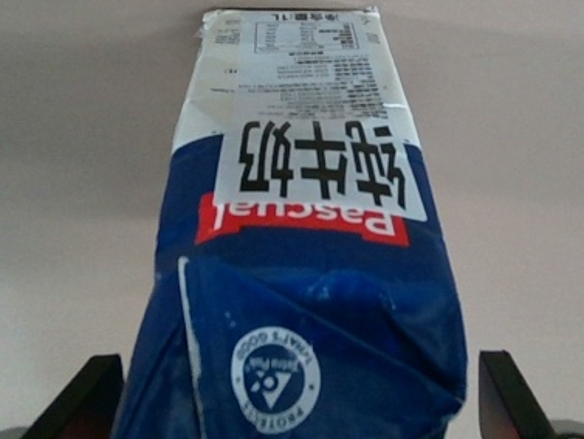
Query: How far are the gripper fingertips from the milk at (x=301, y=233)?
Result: 52 millimeters
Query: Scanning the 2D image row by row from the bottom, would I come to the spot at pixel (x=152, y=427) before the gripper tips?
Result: yes
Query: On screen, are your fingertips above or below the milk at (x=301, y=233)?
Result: below
